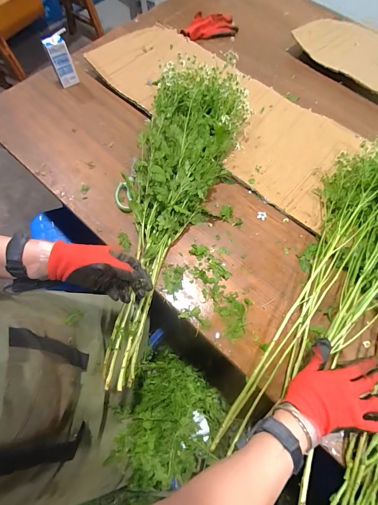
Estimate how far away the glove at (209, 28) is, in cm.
84.0
